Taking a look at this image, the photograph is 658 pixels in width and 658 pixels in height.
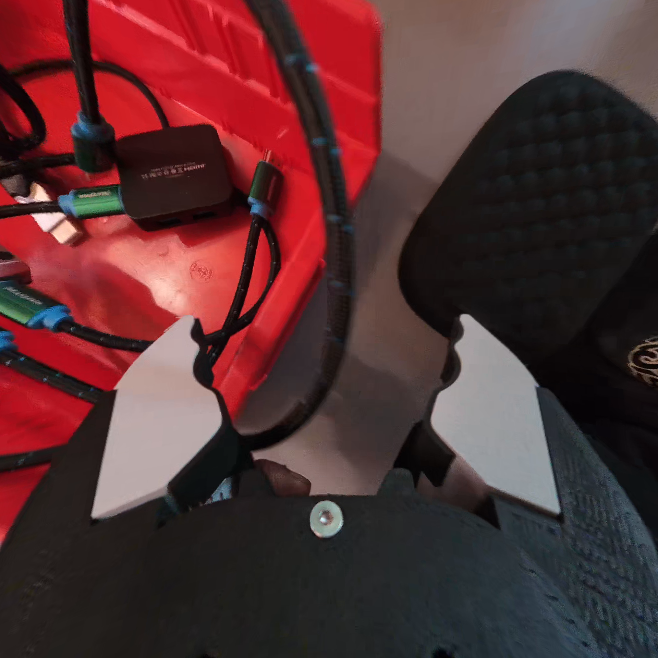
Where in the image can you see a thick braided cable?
[336, 249]

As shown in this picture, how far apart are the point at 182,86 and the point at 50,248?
0.140m

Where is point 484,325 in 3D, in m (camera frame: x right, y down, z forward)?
(0.099, -0.002, 0.176)

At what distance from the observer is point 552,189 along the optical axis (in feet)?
0.567

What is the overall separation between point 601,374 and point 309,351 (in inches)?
9.17

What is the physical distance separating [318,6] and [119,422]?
14.1 cm

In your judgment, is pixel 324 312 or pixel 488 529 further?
pixel 324 312

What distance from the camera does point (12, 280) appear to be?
13.8cm

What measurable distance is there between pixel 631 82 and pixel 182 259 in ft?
1.082

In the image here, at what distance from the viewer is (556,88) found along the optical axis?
17.1 cm

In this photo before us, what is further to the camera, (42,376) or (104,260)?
(104,260)

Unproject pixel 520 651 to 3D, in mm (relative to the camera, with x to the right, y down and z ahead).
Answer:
(25, 43, 36)

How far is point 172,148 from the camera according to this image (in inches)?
6.47

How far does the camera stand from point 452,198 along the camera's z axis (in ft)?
0.572

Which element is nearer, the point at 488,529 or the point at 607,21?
the point at 488,529

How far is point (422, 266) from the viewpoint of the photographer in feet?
0.578

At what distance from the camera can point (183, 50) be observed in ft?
0.454

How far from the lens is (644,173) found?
173 mm
